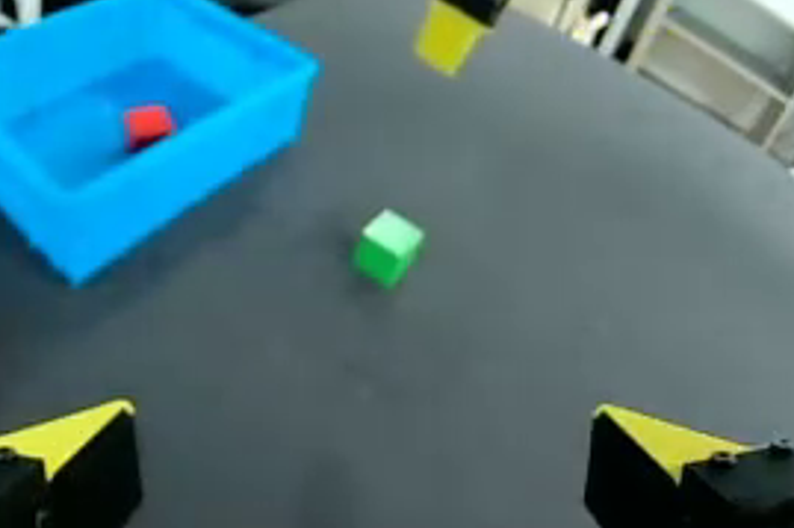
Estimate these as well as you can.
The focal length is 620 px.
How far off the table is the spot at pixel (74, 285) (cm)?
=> It's 0.0 cm up.
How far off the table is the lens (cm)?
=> It's 28.8 cm up.
